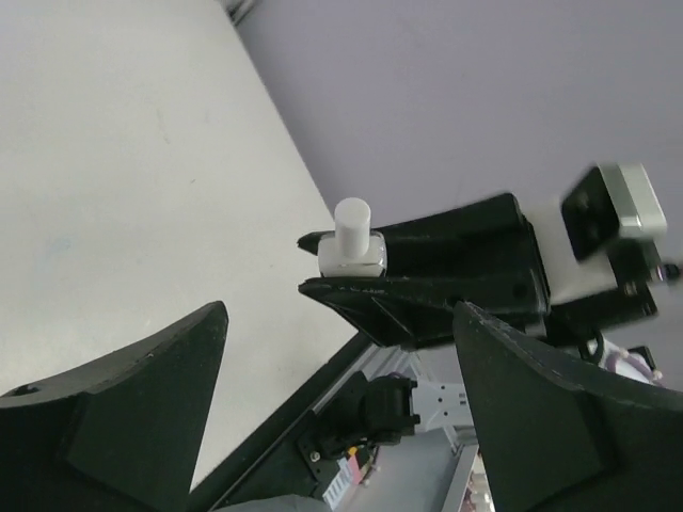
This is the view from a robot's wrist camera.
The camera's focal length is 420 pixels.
depth difference (the spot at pixel (271, 152) farther than the spot at pixel (48, 95)) (cm) ... 28.4
the spot at pixel (366, 363) to the spot at pixel (247, 244) depth separation (cm) ... 10.8
the spot at pixel (495, 89) or the spot at pixel (597, 376) farther away ... spot at pixel (495, 89)
the spot at pixel (553, 120) depth (cm) ... 66.3
spatial distance the spot at pixel (597, 376) to the spot at pixel (48, 95) (cm) ... 61.6
measured distance the spot at pixel (247, 244) to the spot at pixel (271, 152) (cm) ... 22.1
the spot at pixel (553, 120) / the spot at pixel (495, 89) distance (cm) ... 10.6
